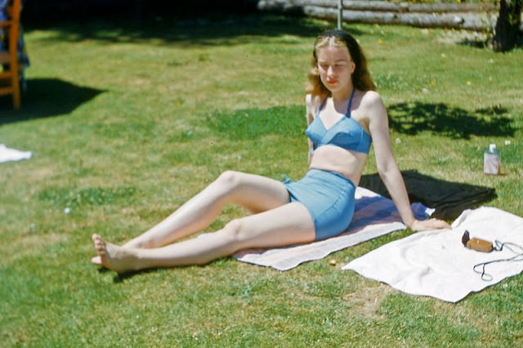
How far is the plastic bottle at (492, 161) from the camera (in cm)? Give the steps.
Edge pixels: (491, 143), (491, 175)
True span ~ 26.1 cm
Apparent span = 175 - 143 = 32 px
Focal length ~ 690 px
Distance = focal length * true span / apparent span = 690 * 26.1 / 32 = 562.8 cm
